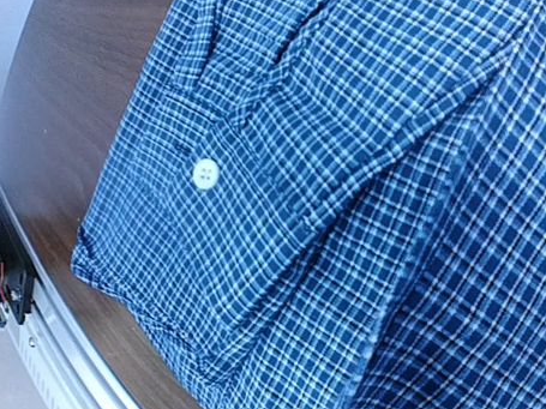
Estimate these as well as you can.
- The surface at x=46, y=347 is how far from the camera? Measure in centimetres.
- Somewhere near 31.4 cm.
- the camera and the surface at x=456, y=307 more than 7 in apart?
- no
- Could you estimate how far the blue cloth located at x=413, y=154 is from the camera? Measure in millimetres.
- The camera is 125 mm from the blue cloth located at x=413, y=154.
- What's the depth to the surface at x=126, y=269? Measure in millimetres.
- About 208 mm from the camera.
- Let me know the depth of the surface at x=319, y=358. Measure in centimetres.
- It's 14.2 cm away.
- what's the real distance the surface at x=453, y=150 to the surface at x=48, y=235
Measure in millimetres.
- That's roughly 317 mm.
